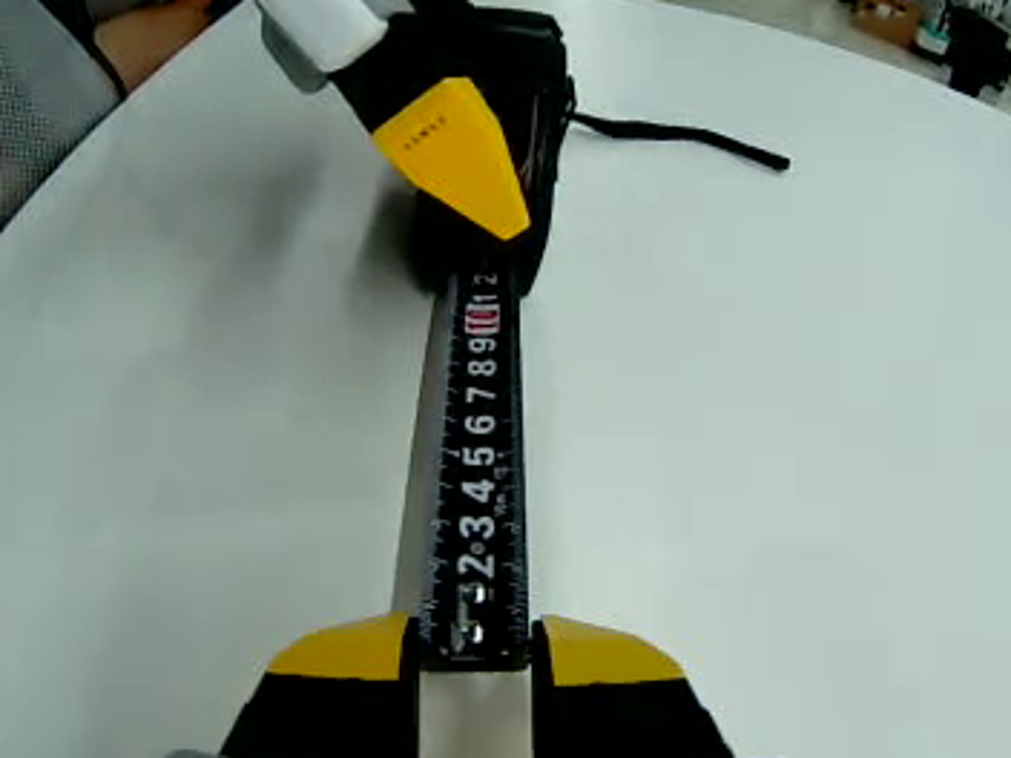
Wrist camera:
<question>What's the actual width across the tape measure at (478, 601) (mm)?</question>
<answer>20 mm</answer>
